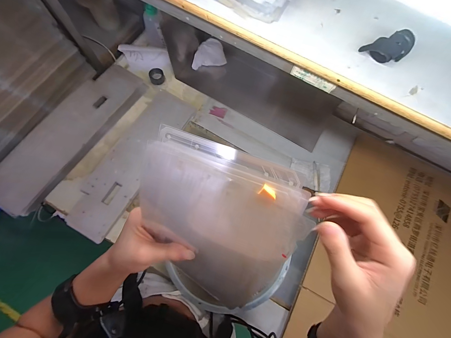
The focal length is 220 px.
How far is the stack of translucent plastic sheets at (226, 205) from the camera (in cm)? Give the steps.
Edge pixels: (148, 144), (291, 255)
True size ≈ 15.7 cm
Size in the image = √((291 − 148)² + (255 − 144)²) = 181 px
Distance from the camera = focal length × true size / size in the image = 220 × 15.7 / 181 = 19.1 cm
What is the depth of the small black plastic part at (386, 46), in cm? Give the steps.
Edge pixels: (358, 52), (412, 32)
True size ≈ 6.7 cm
Size in the image = √((412 − 358)² + (52 − 32)²) = 58 px
Distance from the camera = focal length × true size / size in the image = 220 × 6.7 / 58 = 25.4 cm
